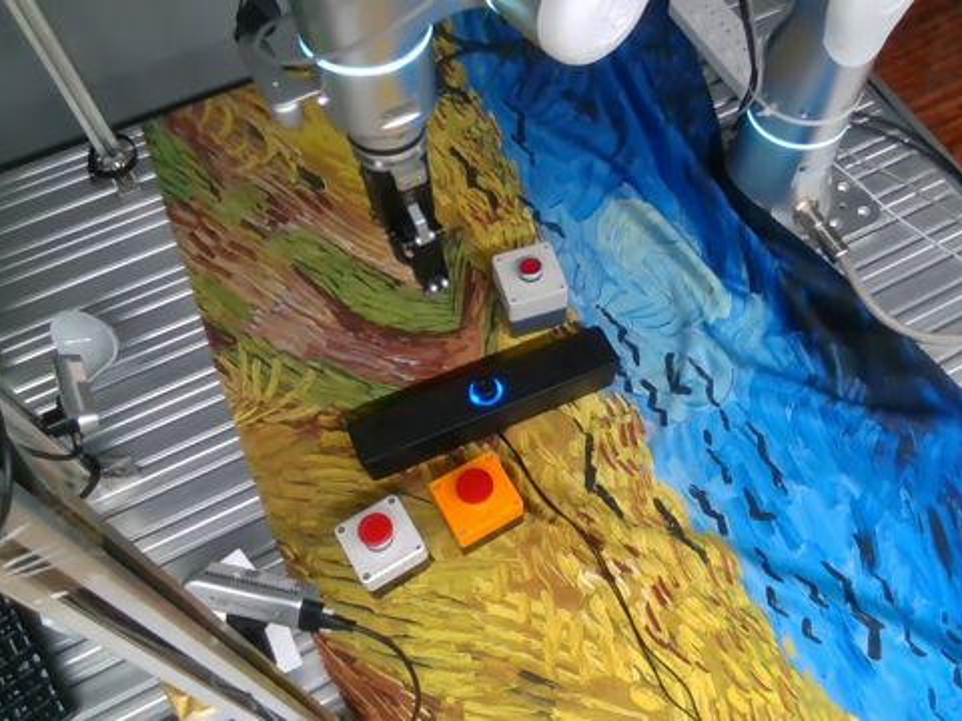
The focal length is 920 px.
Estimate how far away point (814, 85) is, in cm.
99.4
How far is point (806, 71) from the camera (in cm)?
98.3
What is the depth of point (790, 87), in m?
1.010
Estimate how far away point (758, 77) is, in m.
1.049
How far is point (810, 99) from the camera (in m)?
1.013
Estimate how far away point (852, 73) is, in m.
0.985
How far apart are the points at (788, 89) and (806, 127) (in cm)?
5.7
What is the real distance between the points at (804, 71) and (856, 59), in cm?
5.3
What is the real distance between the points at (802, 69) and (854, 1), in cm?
11.5
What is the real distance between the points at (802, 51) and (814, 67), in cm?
2.2
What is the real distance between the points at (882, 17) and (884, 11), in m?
0.008
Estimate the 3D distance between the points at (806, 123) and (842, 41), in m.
0.128
